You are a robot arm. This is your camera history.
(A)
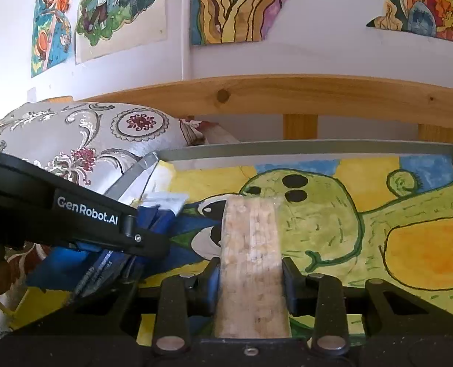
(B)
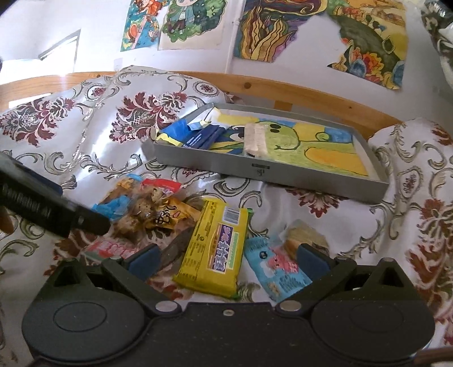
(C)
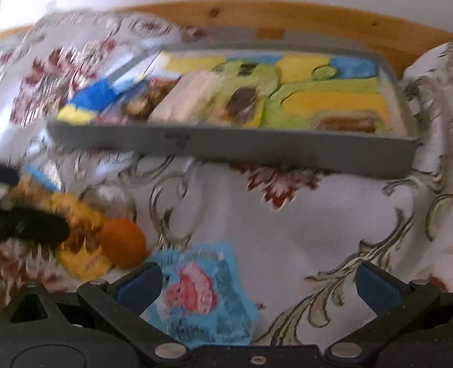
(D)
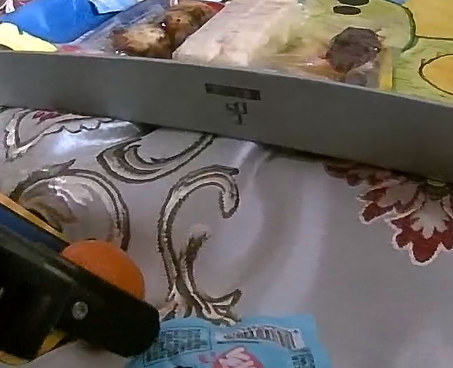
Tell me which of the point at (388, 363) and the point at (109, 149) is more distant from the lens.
point at (109, 149)

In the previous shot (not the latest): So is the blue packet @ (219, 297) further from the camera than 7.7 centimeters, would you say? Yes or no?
Yes

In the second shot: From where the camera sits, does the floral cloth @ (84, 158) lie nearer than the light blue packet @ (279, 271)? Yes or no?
No

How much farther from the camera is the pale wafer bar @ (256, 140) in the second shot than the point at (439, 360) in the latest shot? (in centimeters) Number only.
16.3

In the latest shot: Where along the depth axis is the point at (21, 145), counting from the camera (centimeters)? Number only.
23.8

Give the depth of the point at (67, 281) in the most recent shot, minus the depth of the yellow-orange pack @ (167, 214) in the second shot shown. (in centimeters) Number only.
-14.9

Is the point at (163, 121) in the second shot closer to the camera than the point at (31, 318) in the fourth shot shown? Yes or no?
No

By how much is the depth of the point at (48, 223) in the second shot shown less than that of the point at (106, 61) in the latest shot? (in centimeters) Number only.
13.1

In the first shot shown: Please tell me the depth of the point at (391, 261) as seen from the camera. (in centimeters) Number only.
15.4

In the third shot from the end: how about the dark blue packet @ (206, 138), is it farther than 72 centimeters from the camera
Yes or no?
No

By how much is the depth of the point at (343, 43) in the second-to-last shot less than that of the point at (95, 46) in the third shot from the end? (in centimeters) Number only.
30.6

